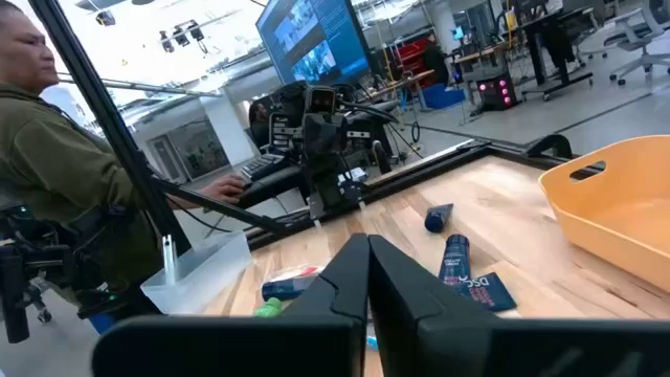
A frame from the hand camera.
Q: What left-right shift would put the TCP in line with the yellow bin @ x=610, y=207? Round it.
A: 0.32 metres to the right.
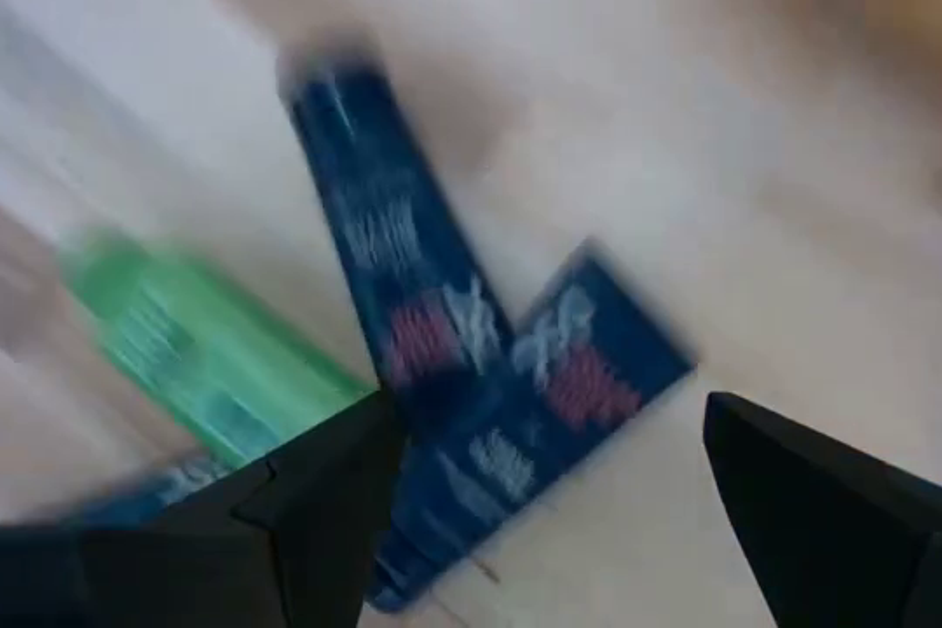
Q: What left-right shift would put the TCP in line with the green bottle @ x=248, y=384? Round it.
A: 0.08 metres to the left.
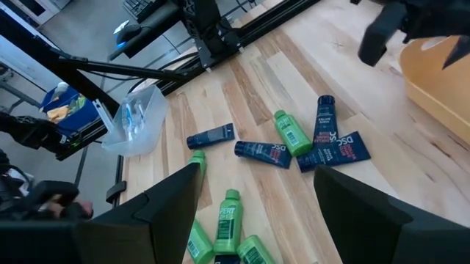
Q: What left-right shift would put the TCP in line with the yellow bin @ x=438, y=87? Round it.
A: 0.30 metres to the right.
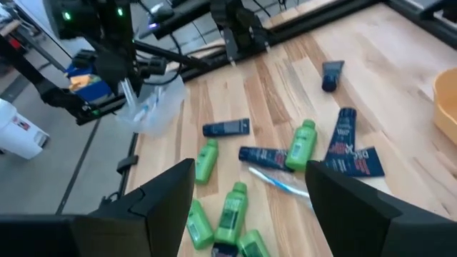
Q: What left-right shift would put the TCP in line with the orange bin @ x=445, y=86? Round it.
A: 0.30 metres to the right.
